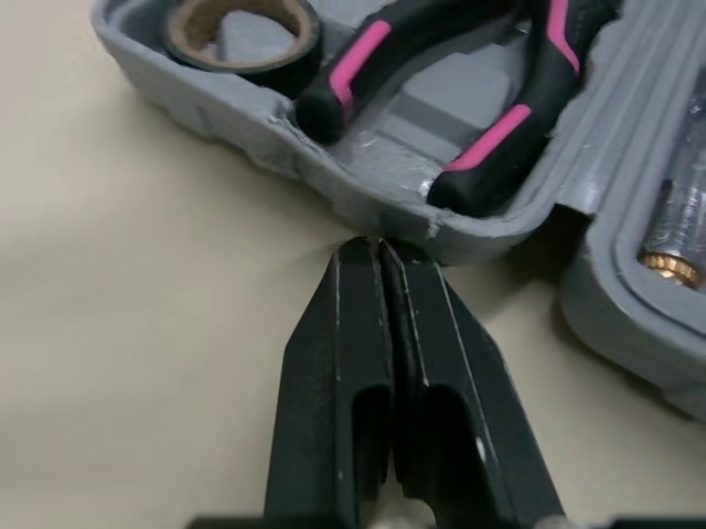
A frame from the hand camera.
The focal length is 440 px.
Q: For this image, determine the depth of the surface at (136, 44).
A: Looks like 104 mm.
Q: What distance is there between the surface at (231, 112) and the surface at (209, 359)?
A: Estimated: 57 mm.
Q: The surface at (669, 100) closer than 170 mm to the lens?
A: yes
Q: What's the z-distance of the surface at (499, 244) from the camera?
A: 83 mm.
